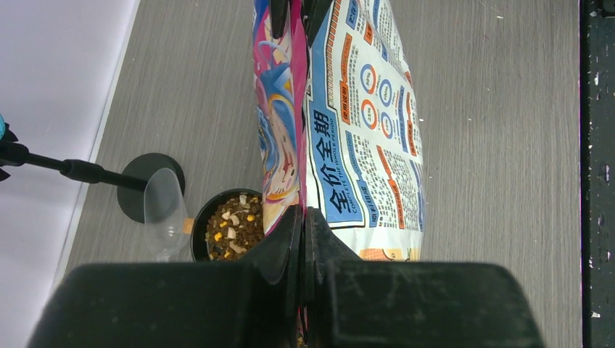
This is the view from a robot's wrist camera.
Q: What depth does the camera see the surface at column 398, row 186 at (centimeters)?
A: The depth is 24.8 centimeters.
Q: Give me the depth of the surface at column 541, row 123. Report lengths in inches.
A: Somewhere near 15.8 inches.
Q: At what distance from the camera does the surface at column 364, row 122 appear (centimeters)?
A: Roughly 24.3 centimeters from the viewpoint.
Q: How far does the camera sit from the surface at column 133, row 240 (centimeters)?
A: The surface at column 133, row 240 sits about 47.6 centimeters away.
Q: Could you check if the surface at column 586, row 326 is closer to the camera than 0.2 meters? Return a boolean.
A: False
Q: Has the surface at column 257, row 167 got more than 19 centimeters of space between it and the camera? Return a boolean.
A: True
